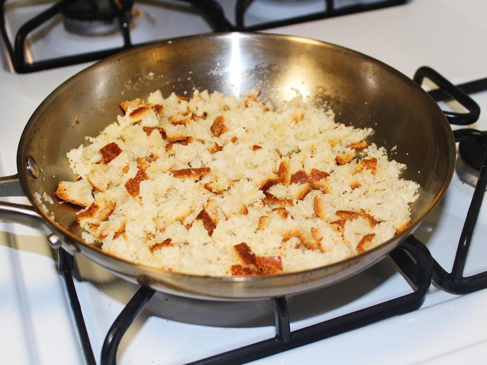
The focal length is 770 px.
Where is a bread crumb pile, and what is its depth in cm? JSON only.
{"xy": [235, 186], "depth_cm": 57.4}
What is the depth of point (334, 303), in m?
0.53
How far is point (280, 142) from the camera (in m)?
0.63
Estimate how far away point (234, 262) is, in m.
0.51
